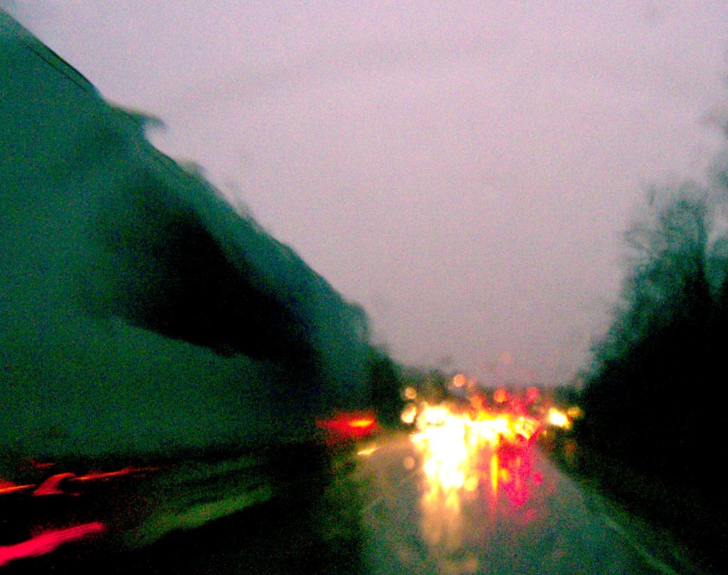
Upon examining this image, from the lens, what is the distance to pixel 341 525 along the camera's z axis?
8444 millimetres

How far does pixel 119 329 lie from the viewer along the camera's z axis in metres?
5.40

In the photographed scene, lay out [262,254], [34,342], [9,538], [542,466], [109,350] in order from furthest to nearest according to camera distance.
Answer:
[542,466] → [262,254] → [109,350] → [34,342] → [9,538]

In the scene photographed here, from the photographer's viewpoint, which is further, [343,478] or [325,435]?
[343,478]

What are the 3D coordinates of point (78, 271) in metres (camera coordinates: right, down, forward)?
(-1.98, -0.05, 4.96)

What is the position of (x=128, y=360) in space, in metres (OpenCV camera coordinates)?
(-1.87, 0.64, 5.44)

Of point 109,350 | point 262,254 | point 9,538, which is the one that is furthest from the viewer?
point 262,254

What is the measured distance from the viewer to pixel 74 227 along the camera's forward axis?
4.98 metres

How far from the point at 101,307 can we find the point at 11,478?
1.50m

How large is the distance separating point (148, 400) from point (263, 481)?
2.97 m

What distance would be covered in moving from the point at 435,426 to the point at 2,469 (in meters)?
39.7

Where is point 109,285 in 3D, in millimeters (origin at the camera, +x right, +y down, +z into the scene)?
(-1915, 46, 5340)

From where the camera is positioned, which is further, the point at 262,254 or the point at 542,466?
the point at 542,466

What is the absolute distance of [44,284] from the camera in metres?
4.64

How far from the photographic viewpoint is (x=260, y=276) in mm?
8487

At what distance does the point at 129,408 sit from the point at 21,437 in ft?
3.81

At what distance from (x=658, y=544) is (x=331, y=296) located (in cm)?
737

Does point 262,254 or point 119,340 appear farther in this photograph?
point 262,254

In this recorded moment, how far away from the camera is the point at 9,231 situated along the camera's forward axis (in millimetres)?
4412

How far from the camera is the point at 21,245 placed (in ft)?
14.7

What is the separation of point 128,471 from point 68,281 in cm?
154

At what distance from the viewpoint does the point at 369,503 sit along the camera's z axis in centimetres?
1007

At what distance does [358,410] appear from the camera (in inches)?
540
